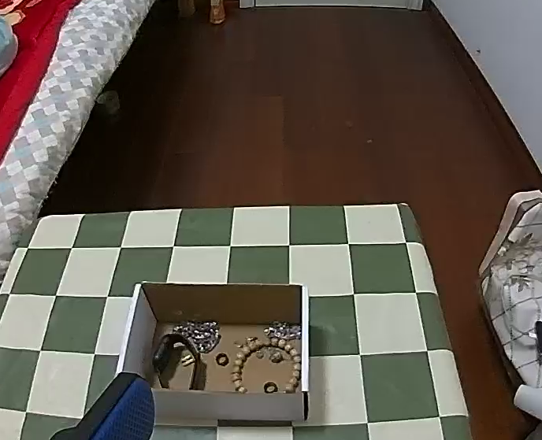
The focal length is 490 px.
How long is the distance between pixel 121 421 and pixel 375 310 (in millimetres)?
471

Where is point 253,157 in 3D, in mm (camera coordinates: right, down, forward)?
(-55, -184, 1444)

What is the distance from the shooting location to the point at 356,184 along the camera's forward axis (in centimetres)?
134.3

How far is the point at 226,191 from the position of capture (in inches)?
52.85

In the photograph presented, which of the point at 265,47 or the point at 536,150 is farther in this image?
the point at 265,47

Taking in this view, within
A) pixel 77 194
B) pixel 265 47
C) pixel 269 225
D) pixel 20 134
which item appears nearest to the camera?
pixel 269 225

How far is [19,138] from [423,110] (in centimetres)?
130.1

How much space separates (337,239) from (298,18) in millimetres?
1858

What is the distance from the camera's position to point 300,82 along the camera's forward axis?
1744 mm

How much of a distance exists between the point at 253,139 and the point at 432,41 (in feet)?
3.547

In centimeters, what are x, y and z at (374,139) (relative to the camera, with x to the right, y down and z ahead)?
(32.0, -25.3, 148.6)

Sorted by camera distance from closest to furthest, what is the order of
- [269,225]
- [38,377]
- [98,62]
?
[38,377], [269,225], [98,62]

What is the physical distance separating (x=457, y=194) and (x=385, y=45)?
95.9 cm

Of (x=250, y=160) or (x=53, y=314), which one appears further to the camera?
(x=250, y=160)

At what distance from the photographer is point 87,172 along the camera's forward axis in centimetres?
143.6

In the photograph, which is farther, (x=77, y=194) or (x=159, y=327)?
(x=77, y=194)

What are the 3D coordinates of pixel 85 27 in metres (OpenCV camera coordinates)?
(-0.487, -0.485, 1.108)

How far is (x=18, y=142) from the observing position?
786 millimetres

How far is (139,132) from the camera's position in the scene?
5.140 ft

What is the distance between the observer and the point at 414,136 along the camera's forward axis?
4.912 ft

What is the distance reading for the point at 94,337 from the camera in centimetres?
53.1

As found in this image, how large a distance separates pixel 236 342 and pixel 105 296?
0.181 meters

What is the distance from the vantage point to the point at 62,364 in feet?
1.659
